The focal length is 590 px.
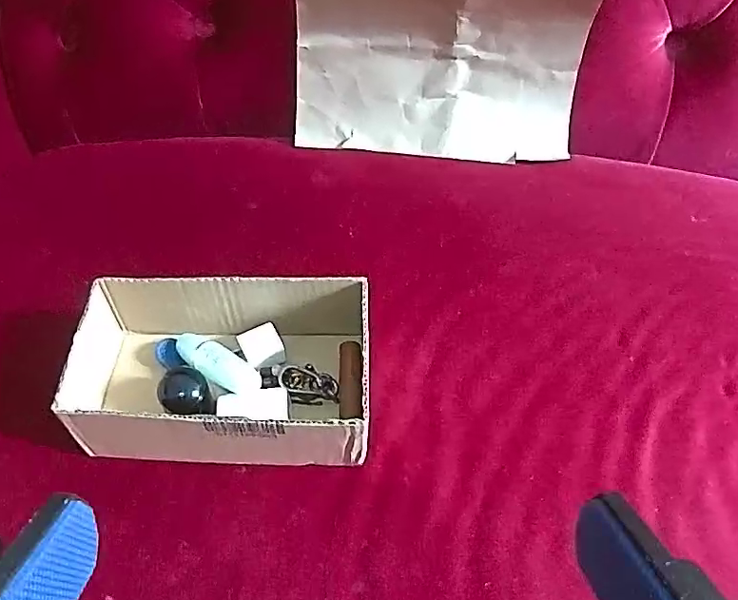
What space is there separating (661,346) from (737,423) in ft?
0.320

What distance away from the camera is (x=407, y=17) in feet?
1.812

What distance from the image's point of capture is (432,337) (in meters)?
0.473

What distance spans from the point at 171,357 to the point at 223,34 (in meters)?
0.384

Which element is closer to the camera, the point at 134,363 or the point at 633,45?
the point at 134,363

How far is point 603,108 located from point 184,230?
18.85 inches

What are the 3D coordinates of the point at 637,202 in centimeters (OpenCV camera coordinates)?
(29.1, -10.9, 58.4)

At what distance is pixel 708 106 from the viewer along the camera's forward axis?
1.948 feet

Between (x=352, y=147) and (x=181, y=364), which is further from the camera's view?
(x=352, y=147)

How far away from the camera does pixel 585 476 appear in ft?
1.306

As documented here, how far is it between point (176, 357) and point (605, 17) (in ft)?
1.793

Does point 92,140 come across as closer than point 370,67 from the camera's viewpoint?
No

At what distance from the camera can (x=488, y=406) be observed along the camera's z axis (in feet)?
1.424

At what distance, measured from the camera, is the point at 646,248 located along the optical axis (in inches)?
21.18

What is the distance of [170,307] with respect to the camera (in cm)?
44.2

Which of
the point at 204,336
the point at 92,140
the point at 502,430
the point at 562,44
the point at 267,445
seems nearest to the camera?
the point at 267,445

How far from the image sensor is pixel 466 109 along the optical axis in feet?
2.027

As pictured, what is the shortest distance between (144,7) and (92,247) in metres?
0.292

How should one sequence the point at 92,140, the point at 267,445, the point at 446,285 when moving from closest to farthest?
the point at 267,445 → the point at 446,285 → the point at 92,140

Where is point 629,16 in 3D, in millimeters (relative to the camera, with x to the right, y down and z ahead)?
(285, -312, 543)

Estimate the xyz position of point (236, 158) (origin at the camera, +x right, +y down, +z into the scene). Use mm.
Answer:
(-147, -159, 631)

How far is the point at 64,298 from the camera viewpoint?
495mm

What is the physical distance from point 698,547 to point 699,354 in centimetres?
17.5
